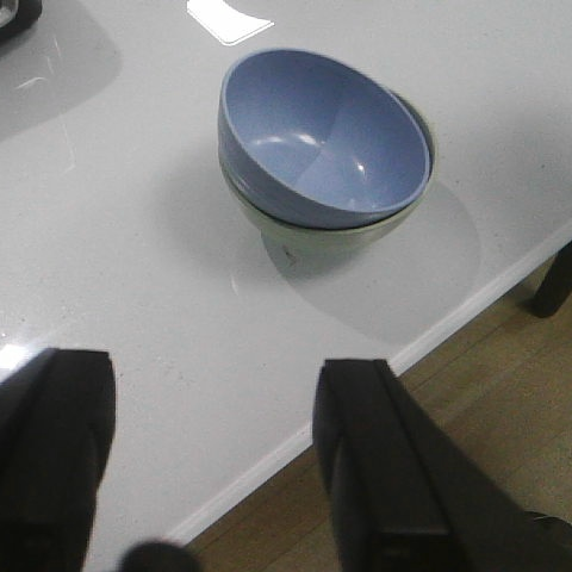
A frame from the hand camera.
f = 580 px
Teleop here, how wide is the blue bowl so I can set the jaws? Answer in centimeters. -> 13.5 cm.
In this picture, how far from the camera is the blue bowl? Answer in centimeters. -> 42.0 cm.
